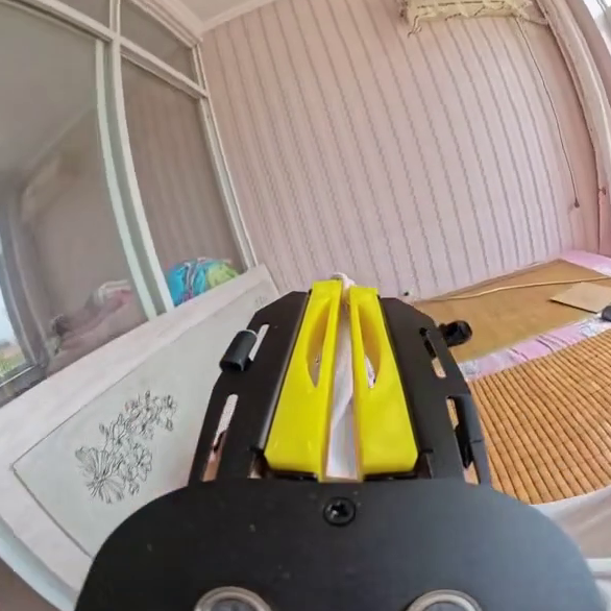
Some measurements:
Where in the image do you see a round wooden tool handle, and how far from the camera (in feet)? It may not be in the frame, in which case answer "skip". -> skip
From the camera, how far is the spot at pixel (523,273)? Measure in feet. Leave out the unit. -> 5.6
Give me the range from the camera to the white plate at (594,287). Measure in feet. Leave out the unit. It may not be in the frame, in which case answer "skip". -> skip
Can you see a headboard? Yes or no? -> Yes.
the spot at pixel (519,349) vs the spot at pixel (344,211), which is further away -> spot at pixel (344,211)
